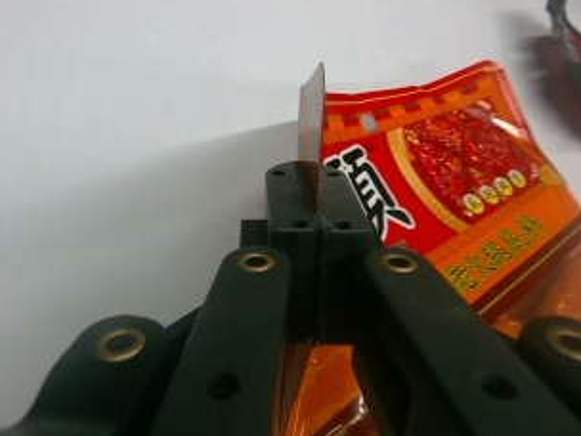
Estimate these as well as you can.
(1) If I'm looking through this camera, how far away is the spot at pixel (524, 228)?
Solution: 15.3 cm.
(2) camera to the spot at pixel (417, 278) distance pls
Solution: 7.4 cm.
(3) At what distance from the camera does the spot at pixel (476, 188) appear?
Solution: 15.9 cm.
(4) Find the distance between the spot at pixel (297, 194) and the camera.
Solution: 10.5 cm.
